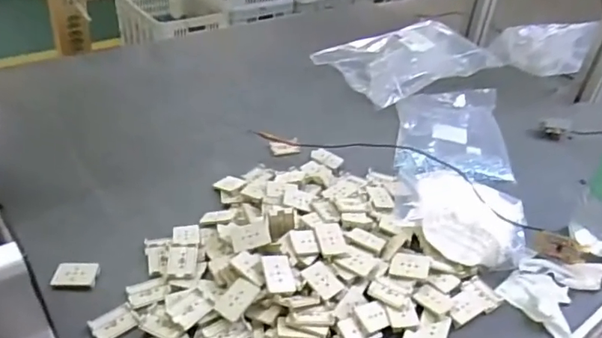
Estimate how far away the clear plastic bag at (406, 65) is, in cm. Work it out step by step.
Endpoints: (310, 55), (501, 65)
Actual span ≈ 32.2 cm
Span in the image = √((501 - 310)² + (65 - 55)²) = 191 px
Focal length ≈ 510 px
Depth = focal length · actual span / span in the image = 510 · 32.2 / 191 = 86.0 cm
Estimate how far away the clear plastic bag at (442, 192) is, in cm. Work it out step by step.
Endpoints: (467, 90), (467, 266)
Actual span ≈ 23.0 cm
Span in the image = 266 - 90 = 176 px
Depth = focal length · actual span / span in the image = 510 · 23.0 / 176 = 66.6 cm
